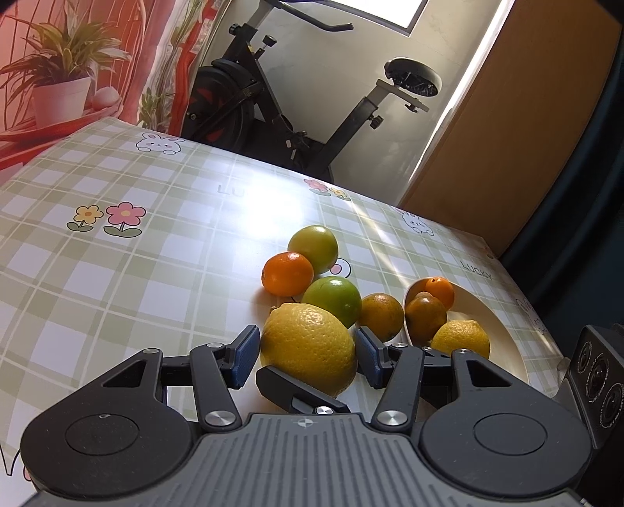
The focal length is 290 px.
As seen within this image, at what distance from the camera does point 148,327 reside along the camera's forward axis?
0.17m

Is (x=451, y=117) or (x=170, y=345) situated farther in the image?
(x=451, y=117)

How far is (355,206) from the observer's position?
0.45 meters

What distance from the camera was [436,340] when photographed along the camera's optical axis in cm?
21.9

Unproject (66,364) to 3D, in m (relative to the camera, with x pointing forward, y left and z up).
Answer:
(0.126, 0.146, -0.062)

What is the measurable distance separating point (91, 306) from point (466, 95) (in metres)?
0.75

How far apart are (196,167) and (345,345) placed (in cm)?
31.7

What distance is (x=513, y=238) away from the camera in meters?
0.63

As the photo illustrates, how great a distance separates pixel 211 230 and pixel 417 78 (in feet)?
2.71

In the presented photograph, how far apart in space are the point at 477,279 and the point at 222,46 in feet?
4.73

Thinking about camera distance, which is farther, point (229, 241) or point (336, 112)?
point (336, 112)

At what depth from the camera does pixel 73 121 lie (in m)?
0.37

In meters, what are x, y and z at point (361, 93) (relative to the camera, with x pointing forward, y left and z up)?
(1.119, -0.246, 0.752)

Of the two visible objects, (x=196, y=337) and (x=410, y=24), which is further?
(x=410, y=24)

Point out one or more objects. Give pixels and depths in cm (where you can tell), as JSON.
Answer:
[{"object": "yellow-green fruit", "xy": [313, 244], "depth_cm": 25.4}, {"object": "big lemon", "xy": [308, 347], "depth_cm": 13.2}, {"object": "small bright orange fruit", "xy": [440, 291]}, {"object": "smaller lemon", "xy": [460, 337], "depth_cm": 20.6}, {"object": "green fruit", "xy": [332, 300], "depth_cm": 21.0}, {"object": "pale bowl", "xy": [491, 328]}]

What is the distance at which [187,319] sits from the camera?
192mm

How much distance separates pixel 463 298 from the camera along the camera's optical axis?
326mm

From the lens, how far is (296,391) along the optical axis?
0.355 feet
